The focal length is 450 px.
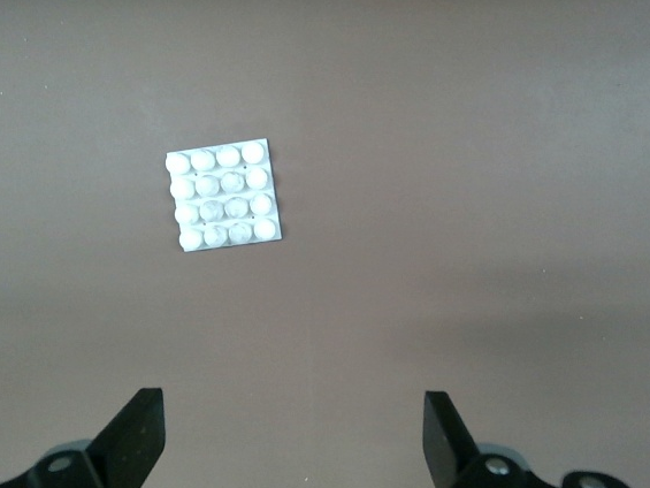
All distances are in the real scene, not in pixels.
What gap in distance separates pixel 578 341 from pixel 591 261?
0.105 meters

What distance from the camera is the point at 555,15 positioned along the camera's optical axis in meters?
0.521

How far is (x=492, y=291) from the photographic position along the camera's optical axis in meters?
0.571

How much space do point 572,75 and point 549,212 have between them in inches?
6.57

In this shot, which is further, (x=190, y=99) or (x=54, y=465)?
(x=190, y=99)

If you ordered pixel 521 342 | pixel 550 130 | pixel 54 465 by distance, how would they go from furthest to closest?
pixel 521 342, pixel 550 130, pixel 54 465

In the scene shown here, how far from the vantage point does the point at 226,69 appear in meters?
0.548

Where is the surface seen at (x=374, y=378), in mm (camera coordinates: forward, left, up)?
(595, -66, -179)

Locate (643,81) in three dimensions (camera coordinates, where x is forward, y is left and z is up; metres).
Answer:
(0.526, -0.383, 0.196)

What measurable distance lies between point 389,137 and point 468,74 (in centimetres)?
12.1

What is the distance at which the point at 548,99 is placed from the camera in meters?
0.535

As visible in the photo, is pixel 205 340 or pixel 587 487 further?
pixel 205 340

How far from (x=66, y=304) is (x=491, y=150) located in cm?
59.3

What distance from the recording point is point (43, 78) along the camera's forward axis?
560 millimetres

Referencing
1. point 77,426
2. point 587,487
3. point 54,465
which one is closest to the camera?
point 587,487

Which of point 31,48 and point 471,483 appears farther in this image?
point 31,48

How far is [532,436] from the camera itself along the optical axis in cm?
59.6

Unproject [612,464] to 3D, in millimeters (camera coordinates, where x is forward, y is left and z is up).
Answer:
(595, -387, -297)

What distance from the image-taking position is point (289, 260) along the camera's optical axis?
0.579 m

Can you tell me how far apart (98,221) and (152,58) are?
221 millimetres

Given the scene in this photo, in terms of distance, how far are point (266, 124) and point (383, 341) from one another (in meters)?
0.317

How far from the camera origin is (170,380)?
609mm

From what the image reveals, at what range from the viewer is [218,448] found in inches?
24.42
